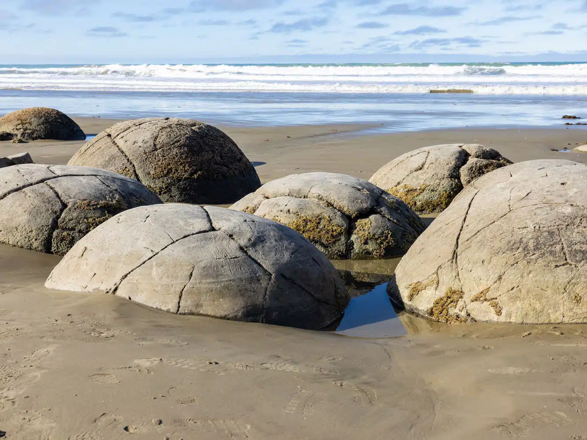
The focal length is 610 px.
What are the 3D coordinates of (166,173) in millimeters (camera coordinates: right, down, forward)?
(-1624, -592, 7745)

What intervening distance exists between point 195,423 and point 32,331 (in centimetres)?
137

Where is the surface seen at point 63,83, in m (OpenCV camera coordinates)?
(-14.68, -8.75, 38.48)

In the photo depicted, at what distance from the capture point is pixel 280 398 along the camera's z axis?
8.79 feet

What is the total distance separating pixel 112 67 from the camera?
180 feet

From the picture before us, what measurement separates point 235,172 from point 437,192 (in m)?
2.71

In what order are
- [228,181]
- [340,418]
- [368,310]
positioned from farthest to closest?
[228,181] > [368,310] > [340,418]

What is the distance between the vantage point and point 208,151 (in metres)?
8.08

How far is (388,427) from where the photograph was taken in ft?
8.17

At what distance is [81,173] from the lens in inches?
234

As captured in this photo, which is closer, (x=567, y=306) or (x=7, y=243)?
(x=567, y=306)

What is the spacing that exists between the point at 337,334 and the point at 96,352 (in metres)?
1.61

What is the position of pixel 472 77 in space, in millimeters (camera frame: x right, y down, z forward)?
(12195, -9744, 41605)

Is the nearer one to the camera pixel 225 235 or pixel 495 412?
pixel 495 412

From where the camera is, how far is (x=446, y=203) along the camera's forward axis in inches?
298

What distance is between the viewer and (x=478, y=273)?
4140mm

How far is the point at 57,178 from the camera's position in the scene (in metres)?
5.74

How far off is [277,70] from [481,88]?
22.7m

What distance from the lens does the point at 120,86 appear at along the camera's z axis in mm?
35702

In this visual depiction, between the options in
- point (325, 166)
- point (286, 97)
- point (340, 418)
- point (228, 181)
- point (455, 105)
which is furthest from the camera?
point (286, 97)

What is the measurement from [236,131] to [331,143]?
3003 millimetres

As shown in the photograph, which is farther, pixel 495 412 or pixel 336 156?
pixel 336 156

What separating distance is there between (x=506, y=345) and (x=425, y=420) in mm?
1140
